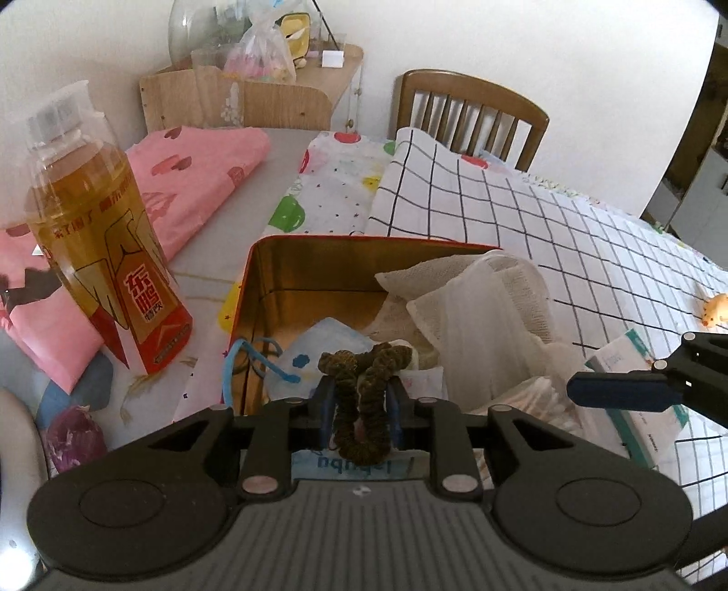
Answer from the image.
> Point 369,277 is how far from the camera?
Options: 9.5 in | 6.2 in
9.5 in
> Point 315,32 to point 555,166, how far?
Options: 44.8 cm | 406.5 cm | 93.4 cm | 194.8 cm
93.4 cm
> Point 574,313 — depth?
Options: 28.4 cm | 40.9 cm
28.4 cm
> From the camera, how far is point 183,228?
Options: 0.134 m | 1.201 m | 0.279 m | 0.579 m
0.279 m
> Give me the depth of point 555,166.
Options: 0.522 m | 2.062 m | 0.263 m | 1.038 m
1.038 m
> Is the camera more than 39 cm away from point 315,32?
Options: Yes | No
Yes
